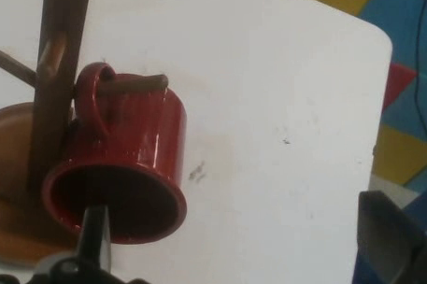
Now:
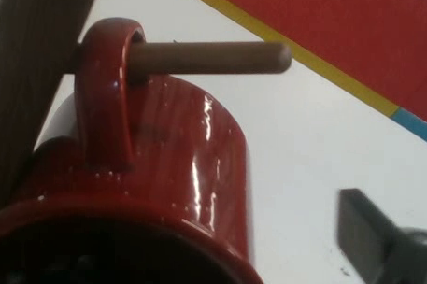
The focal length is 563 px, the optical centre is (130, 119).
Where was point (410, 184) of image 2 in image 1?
[351, 67]
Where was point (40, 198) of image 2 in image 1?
[70, 160]
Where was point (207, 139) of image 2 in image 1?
[146, 113]
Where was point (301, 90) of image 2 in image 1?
[267, 7]
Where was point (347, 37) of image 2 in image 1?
out of view
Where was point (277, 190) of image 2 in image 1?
[240, 95]
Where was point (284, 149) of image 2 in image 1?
[249, 61]
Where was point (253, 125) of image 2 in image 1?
[225, 48]
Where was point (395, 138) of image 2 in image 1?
[345, 30]
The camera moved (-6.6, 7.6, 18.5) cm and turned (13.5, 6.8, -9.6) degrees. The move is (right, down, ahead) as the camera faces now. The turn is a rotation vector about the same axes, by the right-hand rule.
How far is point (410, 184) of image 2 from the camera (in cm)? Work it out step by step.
Same point in image 1: (351, 67)
Lens distortion: small
With the camera's turn undone = (351, 67) rotated by (-13.5, -6.8, 9.6) degrees = (274, 231)
Shift in x = 274 - 410 = -136 px
Pixels from centre = 274 - 130 = 144 px
Depth = (focal length · move right - pixels from centre · move ahead) / shift = (563 · (-6.6) - 144 · 18.5) / (-136) = (-3715.8 - 2664) / (-136) = -6379.8 / (-136) = 46.9 cm
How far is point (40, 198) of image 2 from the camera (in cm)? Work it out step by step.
Same point in image 1: (70, 160)
Lens distortion: small
With the camera's turn undone = (70, 160) rotated by (-13.5, -6.8, 9.6) degrees = (-21, 283)
Shift in y = 283 - 198 = 85 px
Pixels from centre = 283 - 119 = 164 px
Depth = (focal length · move down - pixels from centre · move ahead) / shift = (563 · 7.6 - 164 · 18.5) / 85 = (4278.8 - 3034) / 85 = 1244.8 / 85 = 14.6 cm
